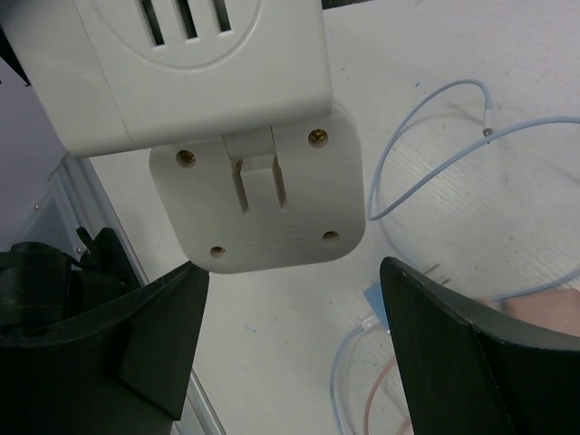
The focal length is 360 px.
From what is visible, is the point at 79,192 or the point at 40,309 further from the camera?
the point at 79,192

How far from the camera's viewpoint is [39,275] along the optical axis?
0.324m

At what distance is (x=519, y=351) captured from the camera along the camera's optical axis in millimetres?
57

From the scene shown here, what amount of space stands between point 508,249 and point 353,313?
0.125 metres

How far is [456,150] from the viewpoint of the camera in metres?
0.279

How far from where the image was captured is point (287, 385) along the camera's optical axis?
31.1 cm

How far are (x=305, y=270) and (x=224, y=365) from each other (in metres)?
0.127

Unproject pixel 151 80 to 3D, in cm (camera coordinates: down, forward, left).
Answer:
(-2.7, 6.7, 2.8)

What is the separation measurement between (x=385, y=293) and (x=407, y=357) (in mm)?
32

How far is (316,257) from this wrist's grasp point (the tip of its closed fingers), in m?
0.037

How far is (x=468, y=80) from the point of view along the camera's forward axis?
28.3cm

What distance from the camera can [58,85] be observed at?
6.9 cm

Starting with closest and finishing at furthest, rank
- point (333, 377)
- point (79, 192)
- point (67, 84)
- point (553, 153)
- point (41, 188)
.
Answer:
point (67, 84)
point (553, 153)
point (333, 377)
point (79, 192)
point (41, 188)

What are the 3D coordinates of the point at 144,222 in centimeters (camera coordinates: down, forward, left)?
(-0.1, 45.1, 19.4)

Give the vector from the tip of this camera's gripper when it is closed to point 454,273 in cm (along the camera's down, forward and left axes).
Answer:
(1.9, 11.3, -11.8)

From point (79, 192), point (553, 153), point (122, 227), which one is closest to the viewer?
point (553, 153)

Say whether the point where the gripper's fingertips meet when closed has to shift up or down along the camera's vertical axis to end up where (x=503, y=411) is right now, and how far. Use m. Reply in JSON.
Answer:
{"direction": "down", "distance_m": 0.017}

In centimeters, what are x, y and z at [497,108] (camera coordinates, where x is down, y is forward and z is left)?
(-8.8, 27.0, -15.3)

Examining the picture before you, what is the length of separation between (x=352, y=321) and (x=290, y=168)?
225mm

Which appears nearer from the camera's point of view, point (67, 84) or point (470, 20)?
point (67, 84)

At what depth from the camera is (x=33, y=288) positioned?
31.7cm

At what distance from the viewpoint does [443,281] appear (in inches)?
10.45

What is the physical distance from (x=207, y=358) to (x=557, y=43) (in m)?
0.403

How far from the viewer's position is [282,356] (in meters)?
0.319

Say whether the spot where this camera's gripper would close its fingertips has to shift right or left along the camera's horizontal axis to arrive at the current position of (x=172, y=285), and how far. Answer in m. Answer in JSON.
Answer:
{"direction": "left", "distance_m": 0.037}

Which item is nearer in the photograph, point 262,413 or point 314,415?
point 314,415
